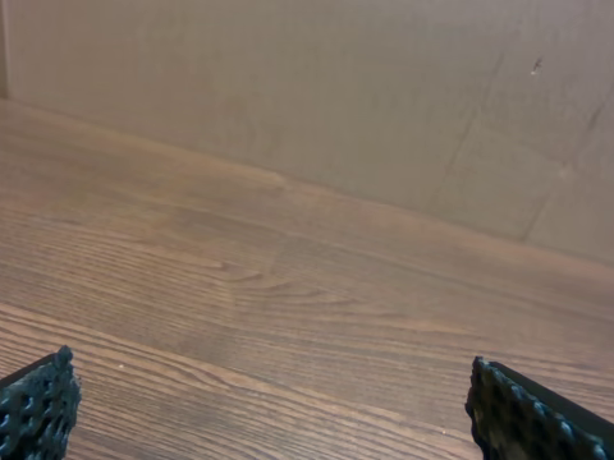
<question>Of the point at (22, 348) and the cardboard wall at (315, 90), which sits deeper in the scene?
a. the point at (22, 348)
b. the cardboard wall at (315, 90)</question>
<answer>b. the cardboard wall at (315, 90)</answer>
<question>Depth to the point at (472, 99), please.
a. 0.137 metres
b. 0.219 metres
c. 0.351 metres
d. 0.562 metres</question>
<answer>d. 0.562 metres</answer>
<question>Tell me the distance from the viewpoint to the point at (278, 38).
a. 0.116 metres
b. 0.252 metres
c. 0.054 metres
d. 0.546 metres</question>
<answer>d. 0.546 metres</answer>
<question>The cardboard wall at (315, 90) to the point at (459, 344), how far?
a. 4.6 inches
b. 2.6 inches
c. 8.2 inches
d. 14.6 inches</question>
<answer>d. 14.6 inches</answer>
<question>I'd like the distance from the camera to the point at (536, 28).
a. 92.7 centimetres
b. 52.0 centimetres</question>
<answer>b. 52.0 centimetres</answer>
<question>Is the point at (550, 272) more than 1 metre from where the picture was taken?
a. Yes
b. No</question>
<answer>b. No</answer>
